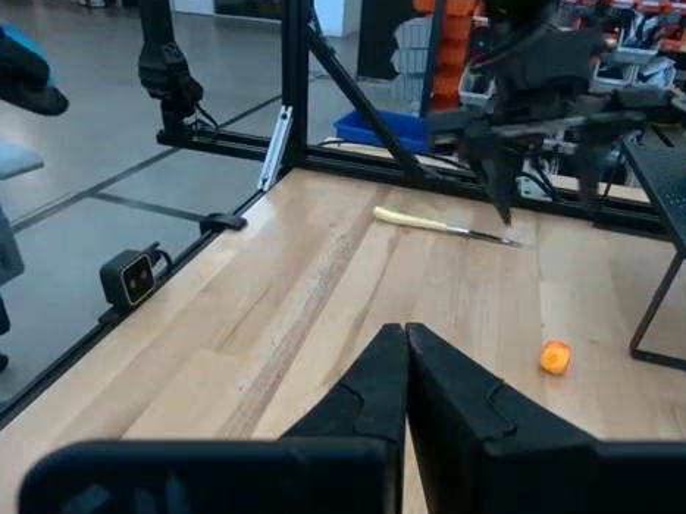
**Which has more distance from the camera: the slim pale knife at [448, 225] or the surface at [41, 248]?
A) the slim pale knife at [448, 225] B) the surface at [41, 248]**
B

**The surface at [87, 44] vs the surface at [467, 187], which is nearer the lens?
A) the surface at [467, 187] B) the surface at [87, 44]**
A

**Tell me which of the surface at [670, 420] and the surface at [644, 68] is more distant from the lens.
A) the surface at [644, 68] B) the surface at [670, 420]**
A

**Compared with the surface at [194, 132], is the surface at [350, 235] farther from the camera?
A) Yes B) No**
B

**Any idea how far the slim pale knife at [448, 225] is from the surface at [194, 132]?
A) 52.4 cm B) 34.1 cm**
A

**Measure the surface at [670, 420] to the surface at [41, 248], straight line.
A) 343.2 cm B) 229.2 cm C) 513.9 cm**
B

